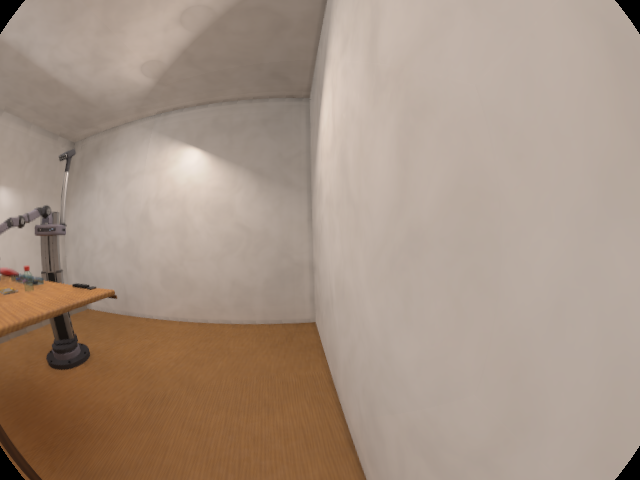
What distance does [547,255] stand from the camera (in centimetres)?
13.5

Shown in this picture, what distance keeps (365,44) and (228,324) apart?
266.6 cm

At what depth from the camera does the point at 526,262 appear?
16.1cm

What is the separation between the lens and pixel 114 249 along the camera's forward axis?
214.0cm

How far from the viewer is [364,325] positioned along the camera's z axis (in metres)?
0.71

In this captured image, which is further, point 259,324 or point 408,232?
point 259,324

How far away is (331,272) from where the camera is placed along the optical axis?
1.33 m

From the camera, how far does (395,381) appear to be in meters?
0.45

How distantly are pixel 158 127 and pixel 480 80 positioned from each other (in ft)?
10.75

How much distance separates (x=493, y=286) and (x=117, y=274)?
3469 millimetres

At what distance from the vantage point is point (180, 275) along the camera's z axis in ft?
7.47

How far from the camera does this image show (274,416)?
0.98 m

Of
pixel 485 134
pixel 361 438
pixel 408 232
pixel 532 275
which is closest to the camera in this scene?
pixel 532 275

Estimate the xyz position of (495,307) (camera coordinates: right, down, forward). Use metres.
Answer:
(0.201, 0.077, 0.201)

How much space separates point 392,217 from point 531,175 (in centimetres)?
34.8

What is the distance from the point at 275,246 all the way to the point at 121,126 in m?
2.89

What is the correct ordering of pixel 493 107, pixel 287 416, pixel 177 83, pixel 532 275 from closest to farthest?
pixel 532 275, pixel 493 107, pixel 287 416, pixel 177 83

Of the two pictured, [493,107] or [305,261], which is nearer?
[493,107]

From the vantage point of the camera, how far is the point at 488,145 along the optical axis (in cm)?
20.0

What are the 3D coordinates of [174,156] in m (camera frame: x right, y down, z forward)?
(-1.739, -0.998, 2.234)

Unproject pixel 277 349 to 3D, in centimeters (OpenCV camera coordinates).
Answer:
(-36.8, 94.8, 180.9)

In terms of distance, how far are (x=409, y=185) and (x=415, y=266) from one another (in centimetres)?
15.3
